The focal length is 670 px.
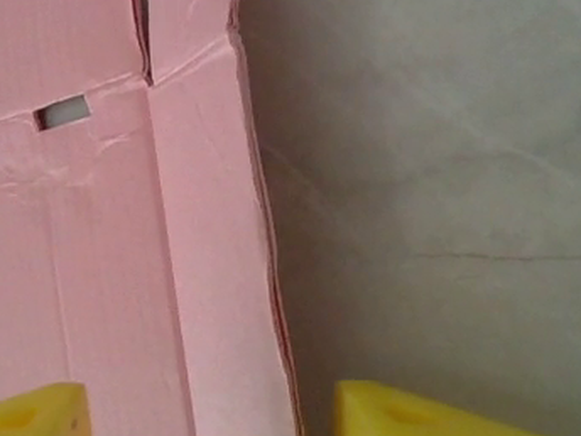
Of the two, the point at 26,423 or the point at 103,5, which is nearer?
the point at 26,423

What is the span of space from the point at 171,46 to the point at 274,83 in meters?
0.02

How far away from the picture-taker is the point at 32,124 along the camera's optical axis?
149mm

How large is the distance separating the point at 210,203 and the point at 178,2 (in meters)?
0.04

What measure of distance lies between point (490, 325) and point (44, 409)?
60 millimetres

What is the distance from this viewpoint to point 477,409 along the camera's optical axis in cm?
9.9

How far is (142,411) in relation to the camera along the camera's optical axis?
0.455 ft

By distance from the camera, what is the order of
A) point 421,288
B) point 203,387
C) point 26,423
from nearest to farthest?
point 26,423 → point 421,288 → point 203,387

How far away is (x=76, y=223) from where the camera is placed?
14.4 centimetres

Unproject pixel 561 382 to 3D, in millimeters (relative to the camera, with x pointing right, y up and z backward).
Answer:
(34, -21, -92)

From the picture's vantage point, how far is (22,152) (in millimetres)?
152

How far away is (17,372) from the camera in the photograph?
0.16 meters

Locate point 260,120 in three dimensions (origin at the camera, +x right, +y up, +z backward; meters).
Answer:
(-0.005, 0.017, -0.113)

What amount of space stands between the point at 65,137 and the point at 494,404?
0.10 meters

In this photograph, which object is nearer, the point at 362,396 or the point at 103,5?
the point at 362,396

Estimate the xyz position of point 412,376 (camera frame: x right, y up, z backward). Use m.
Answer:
(0.018, -0.023, -0.103)

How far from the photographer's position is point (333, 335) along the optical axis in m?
0.11

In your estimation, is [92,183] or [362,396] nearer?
[362,396]

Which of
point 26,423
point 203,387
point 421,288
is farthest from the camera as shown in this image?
point 203,387

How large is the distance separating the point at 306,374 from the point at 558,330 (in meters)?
0.04

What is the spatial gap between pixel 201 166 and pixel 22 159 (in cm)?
6.1

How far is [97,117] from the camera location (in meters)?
0.14

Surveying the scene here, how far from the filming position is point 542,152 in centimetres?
9.0
